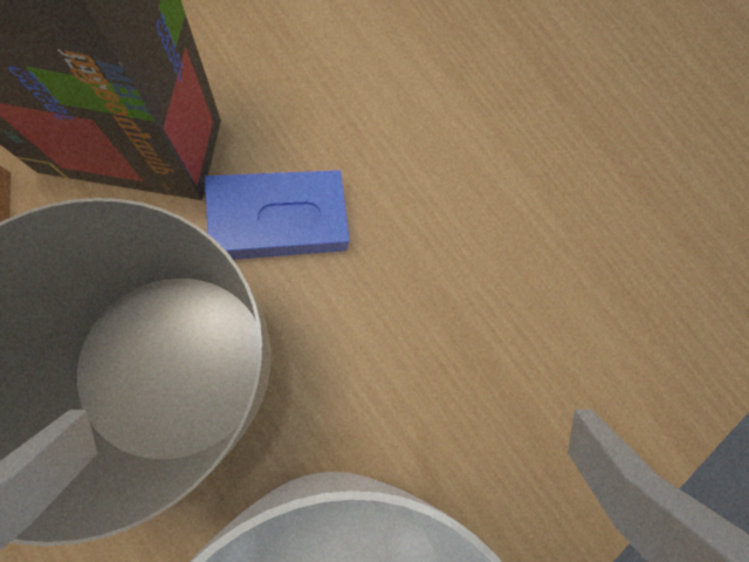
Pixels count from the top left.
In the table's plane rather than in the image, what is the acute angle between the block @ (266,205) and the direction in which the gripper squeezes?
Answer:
7 deg
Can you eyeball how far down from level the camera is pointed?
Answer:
74 deg
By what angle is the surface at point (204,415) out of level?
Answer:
0 deg
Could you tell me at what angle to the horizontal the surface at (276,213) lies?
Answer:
0 deg
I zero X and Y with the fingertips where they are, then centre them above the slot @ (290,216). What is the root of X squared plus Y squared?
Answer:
12 cm
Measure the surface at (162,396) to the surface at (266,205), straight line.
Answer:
14 cm
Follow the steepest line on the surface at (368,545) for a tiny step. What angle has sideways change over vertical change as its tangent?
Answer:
90 deg
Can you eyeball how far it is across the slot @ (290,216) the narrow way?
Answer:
2 cm
